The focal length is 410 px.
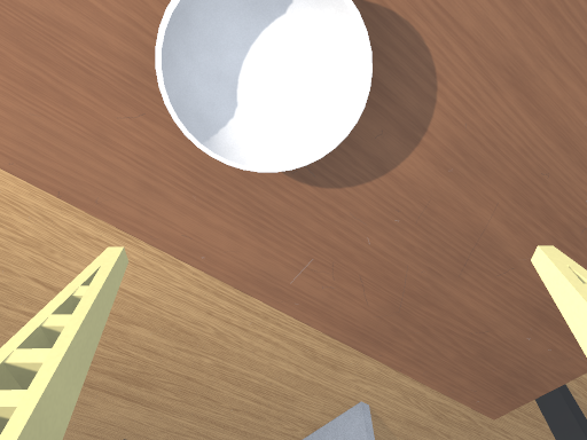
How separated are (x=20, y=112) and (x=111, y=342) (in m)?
1.723

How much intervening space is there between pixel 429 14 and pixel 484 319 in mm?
256

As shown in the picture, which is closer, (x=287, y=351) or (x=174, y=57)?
(x=174, y=57)

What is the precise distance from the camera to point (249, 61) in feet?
0.735

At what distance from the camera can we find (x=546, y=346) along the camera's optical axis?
379mm

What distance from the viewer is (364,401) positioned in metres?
2.040

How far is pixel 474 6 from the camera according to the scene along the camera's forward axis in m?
0.213

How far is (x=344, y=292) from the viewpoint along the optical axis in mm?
335

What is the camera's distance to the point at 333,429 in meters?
2.095

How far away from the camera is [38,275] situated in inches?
59.88

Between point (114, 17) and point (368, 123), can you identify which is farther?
point (368, 123)

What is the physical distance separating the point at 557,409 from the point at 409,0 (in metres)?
2.110

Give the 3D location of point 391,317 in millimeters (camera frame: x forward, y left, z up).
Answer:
(353, -84, -84)

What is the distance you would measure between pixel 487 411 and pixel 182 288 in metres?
1.289

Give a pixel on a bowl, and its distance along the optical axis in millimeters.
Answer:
(264, 77), 229 millimeters

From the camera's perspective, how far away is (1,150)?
0.845 ft

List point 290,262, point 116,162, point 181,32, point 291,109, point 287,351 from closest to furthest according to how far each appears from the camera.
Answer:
point 181,32 → point 291,109 → point 116,162 → point 290,262 → point 287,351

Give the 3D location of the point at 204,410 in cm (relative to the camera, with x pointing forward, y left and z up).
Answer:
(207.1, 44.5, -95.5)
